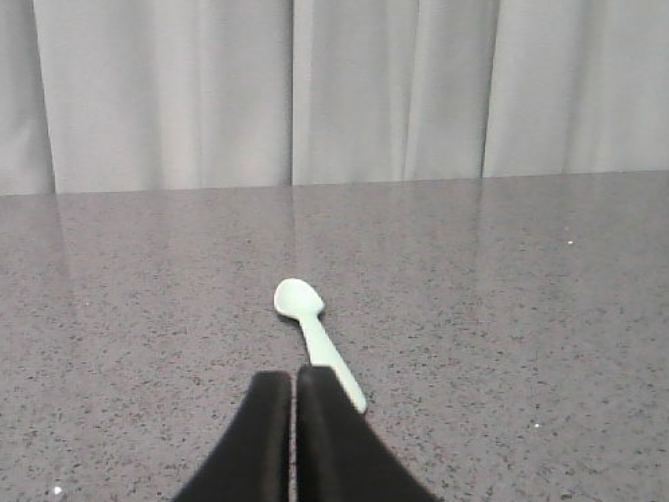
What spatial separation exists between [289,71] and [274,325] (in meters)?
0.394

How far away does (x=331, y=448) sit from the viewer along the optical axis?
8.9 cm

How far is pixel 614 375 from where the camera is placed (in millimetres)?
382

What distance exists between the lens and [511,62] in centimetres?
76.6

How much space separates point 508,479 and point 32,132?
0.631m

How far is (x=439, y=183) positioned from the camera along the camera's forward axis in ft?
2.551

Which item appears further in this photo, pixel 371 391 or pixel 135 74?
pixel 135 74

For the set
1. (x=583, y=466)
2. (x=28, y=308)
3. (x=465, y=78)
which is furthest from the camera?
(x=465, y=78)

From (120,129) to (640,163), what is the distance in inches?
24.41

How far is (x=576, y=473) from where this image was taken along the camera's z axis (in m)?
0.302

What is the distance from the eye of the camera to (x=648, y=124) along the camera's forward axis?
0.827 m

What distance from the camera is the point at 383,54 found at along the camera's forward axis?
75.8 centimetres

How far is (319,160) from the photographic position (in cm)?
77.2

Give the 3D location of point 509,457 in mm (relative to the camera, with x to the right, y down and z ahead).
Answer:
(80, 94, 312)

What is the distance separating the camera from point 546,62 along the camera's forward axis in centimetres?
76.7

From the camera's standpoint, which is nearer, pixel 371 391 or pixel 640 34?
pixel 371 391

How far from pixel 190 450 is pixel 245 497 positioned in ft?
0.826

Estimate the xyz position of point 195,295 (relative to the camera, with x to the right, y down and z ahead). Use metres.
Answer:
(-0.101, 0.033, 0.478)

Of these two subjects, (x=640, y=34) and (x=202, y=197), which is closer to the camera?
(x=202, y=197)

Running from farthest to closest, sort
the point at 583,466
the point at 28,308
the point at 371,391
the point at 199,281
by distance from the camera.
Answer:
the point at 199,281 → the point at 28,308 → the point at 371,391 → the point at 583,466

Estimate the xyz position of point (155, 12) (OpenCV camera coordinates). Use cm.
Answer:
(-19.3, -25.8, 70.7)

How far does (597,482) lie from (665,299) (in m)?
0.222

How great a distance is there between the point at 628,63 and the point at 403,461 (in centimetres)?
66.6
